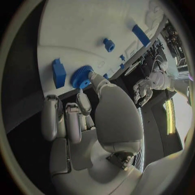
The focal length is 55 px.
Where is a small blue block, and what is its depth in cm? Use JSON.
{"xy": [58, 73], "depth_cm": 5.3}
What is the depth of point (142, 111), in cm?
194.9
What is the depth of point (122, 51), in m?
0.16
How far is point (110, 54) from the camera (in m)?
0.13
